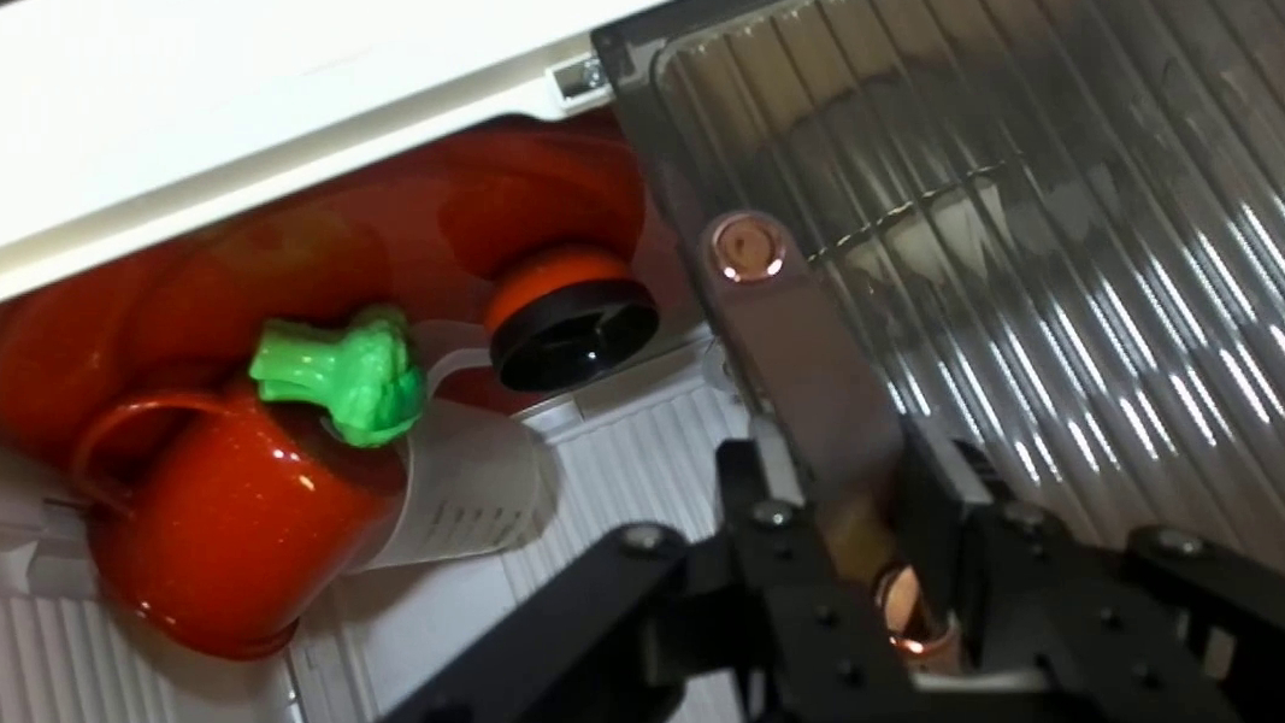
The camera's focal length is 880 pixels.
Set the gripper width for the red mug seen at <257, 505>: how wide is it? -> 10.4 cm
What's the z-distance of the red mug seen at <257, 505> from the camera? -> 32.8 cm
